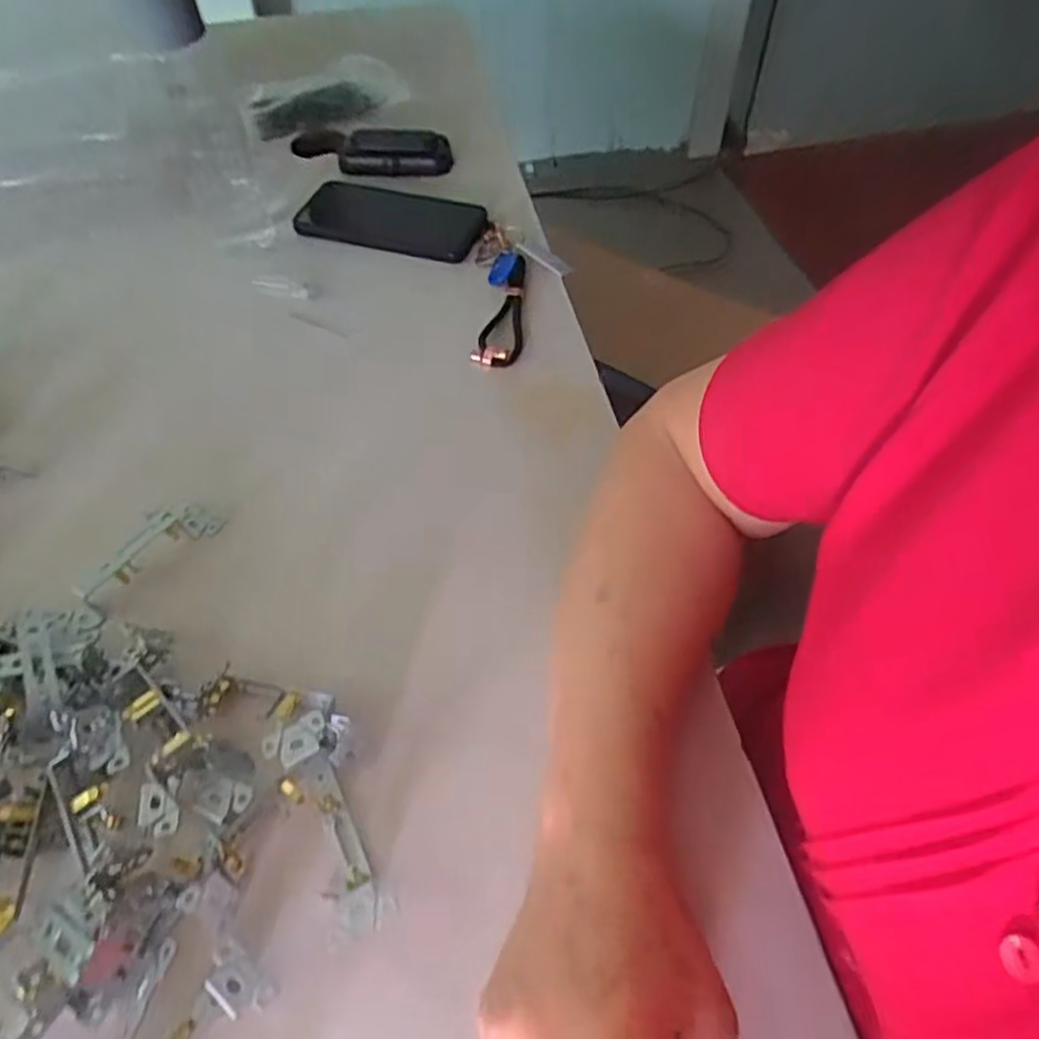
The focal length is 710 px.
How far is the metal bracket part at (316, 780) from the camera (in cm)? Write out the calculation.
Edges: (294, 691), (351, 936)
Physical size ≈ 12.4 cm
Size in the image = √((351 − 294)² + (936 − 691)²) = 252 px
Distance from the camera = focal length × physical size ÷ size in the image = 710 × 12.4 ÷ 252 = 34.9 cm
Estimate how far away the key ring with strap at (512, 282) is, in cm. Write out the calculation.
Edges: (538, 246), (472, 361)
Physical size ≈ 10.8 cm
Size in the image = √((538 − 472)² + (361 − 246)²) = 133 px
Distance from the camera = focal length × physical size ÷ size in the image = 710 × 10.8 ÷ 133 = 57.7 cm
